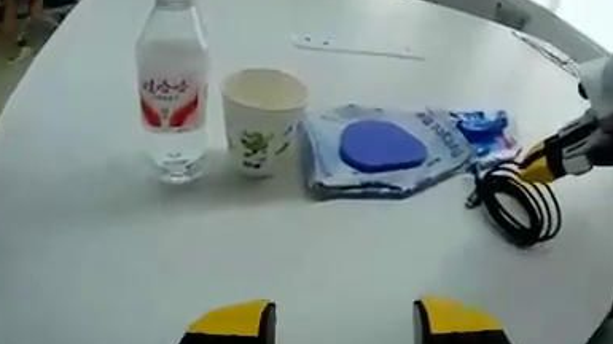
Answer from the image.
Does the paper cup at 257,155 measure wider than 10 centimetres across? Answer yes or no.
No.

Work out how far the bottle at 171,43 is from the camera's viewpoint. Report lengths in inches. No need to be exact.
7 inches.

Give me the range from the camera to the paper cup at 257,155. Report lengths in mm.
278 millimetres.

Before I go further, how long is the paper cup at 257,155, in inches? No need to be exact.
4 inches.

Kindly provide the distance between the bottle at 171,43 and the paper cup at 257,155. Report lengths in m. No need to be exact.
0.12 metres.

